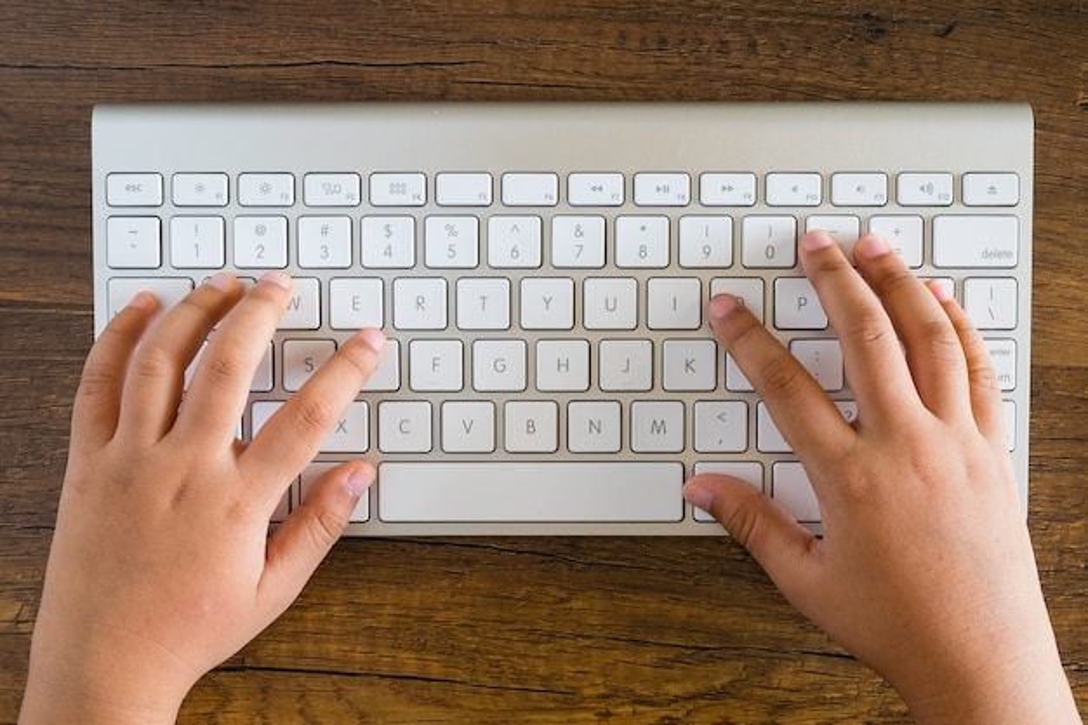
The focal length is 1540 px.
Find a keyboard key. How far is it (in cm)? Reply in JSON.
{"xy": [530, 492], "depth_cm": 46.4}
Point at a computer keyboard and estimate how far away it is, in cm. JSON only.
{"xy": [558, 284], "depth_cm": 46.0}
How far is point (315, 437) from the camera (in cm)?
45.0
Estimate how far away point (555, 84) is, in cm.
48.8
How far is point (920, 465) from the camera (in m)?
0.45
